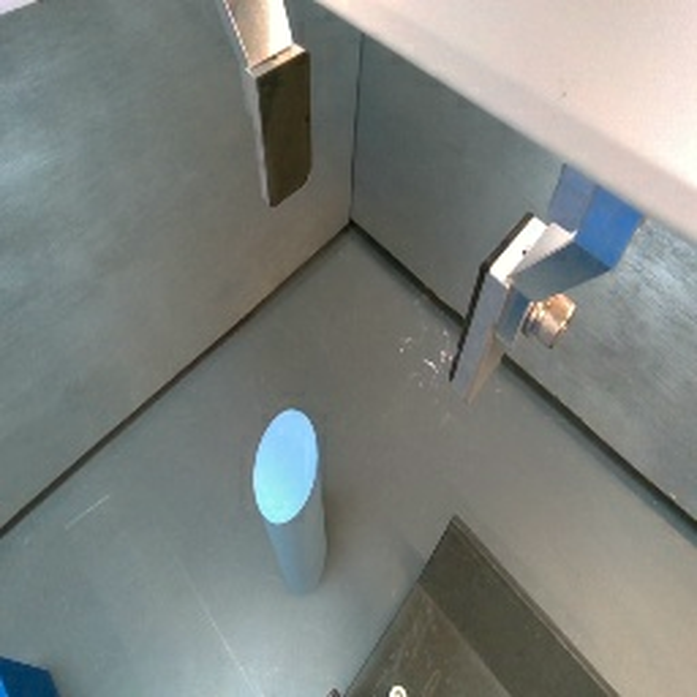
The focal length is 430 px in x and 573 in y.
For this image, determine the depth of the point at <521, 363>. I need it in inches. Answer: 12.9 inches
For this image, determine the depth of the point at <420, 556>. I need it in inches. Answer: 10.8 inches
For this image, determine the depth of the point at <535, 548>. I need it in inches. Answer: 10.8 inches
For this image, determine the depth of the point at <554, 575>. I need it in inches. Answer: 10.5 inches
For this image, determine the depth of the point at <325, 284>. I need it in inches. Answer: 15.0 inches
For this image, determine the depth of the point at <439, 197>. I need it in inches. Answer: 14.2 inches
